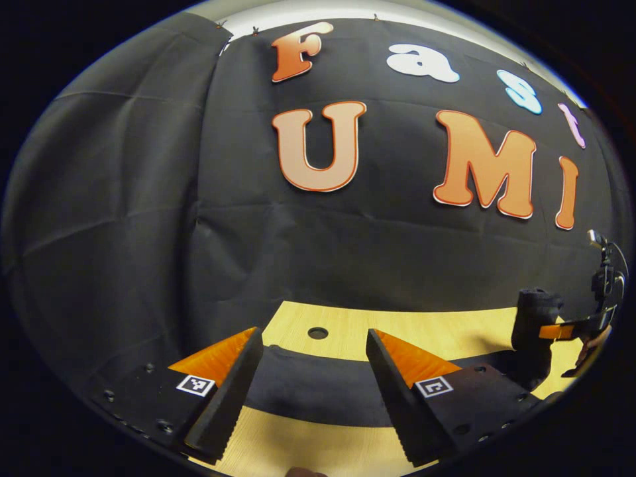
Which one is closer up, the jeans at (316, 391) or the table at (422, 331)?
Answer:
jeans
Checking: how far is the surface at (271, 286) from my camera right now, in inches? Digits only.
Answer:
27.7
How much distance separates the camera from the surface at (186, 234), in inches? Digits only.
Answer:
25.2
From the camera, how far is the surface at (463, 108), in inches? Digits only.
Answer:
14.7
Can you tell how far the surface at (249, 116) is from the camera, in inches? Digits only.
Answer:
22.6
